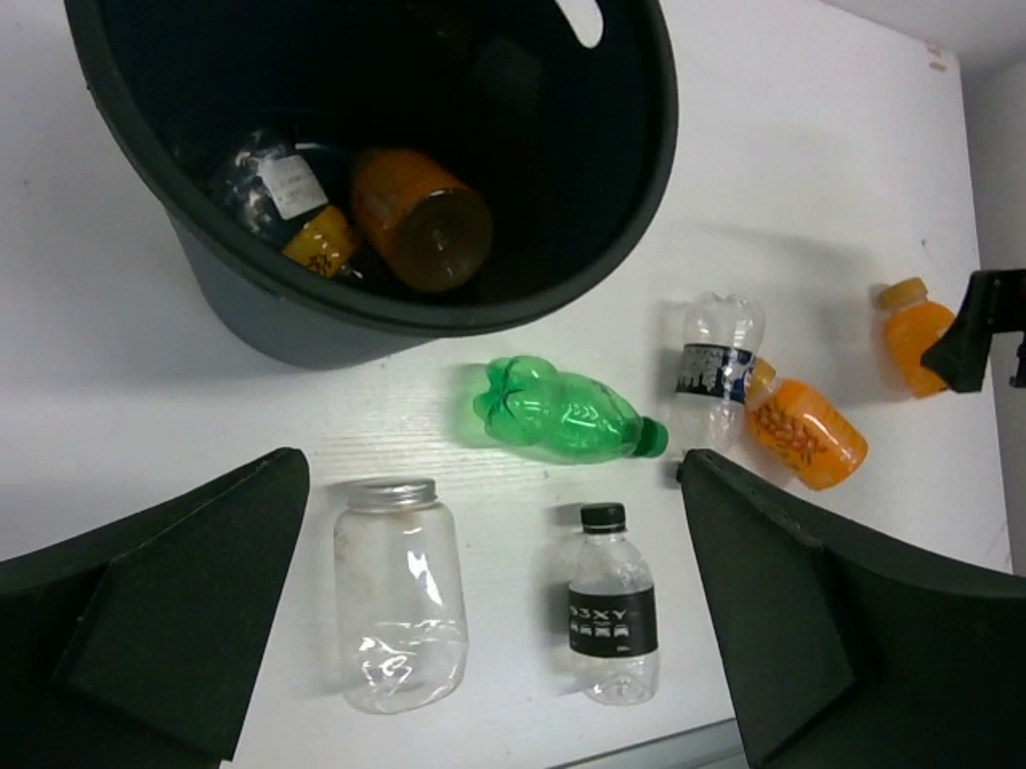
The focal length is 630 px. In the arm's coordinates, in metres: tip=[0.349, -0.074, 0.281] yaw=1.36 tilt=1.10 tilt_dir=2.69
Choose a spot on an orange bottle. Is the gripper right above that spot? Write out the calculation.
Orange bottle: pixel (792, 420)
Spot straight below the gripper: (323, 483)
Gap right in the image ≈ 0.356 m
Gap up in the image ≈ 0.050 m
Image right, in the arm's axes = (cos(yaw), sin(yaw)) = (cos(1.36), sin(1.36)) = (0.209, 0.978)
Image up, in the arm's axes = (-sin(yaw), cos(yaw)) = (-0.978, 0.209)
Move = gap right × image right + gap up × image up = 0.356 × (0.209, 0.978) + 0.050 × (-0.978, 0.209) = (0.026, 0.359) m
New position = tip + move = (0.349, -0.074) + (0.026, 0.359) = (0.375, 0.285) m
Distance to move = √(0.026² + 0.359²) = 0.360 m
Lined up (within 0.02 m)? 0.360 ≥ 0.02, so no
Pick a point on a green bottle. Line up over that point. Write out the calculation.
Green bottle: pixel (568, 415)
Spot straight below the gripper: (323, 483)
Gap right in the image ≈ 0.150 m
Gap up in the image ≈ 0.045 m
Image right, in the arm's axes = (cos(yaw), sin(yaw)) = (cos(1.36), sin(1.36)) = (0.209, 0.978)
Image up, in the arm's axes = (-sin(yaw), cos(yaw)) = (-0.978, 0.209)
Move = gap right × image right + gap up × image up = 0.150 × (0.209, 0.978) + 0.045 × (-0.978, 0.209) = (-0.013, 0.156) m
New position = tip + move = (0.349, -0.074) + (-0.013, 0.156) = (0.336, 0.082) m
Distance to move = √((-0.013)² + 0.156²) = 0.157 m
Already lined up (within 0.02 m)? 0.157 ≥ 0.02, so no
